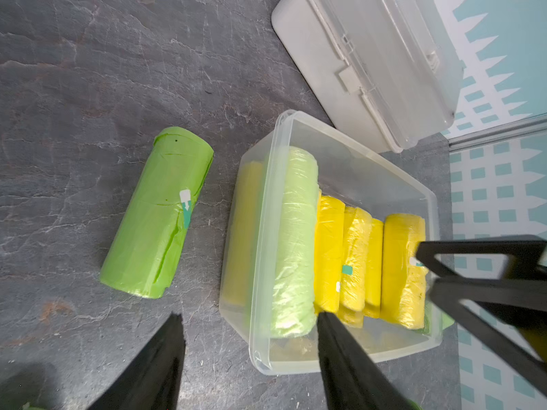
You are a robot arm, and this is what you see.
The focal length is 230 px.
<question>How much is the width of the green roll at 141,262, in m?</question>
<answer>0.047 m</answer>
